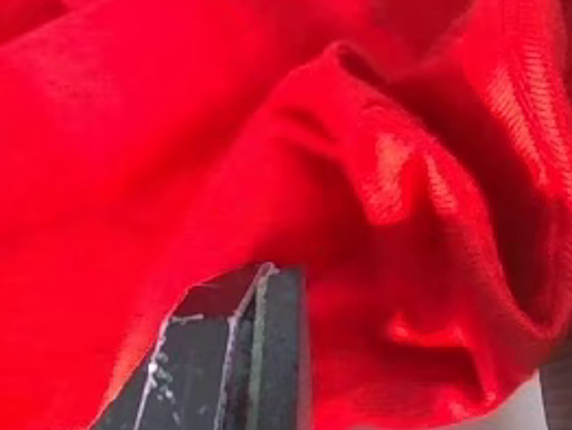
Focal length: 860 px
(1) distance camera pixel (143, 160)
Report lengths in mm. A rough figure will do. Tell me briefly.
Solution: Looks like 113mm.
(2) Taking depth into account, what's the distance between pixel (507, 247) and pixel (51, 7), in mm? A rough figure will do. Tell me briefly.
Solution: Around 81mm.
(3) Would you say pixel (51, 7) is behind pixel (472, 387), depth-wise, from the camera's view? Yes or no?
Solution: yes
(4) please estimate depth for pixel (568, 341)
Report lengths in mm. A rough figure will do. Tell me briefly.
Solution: Depth: 78mm.
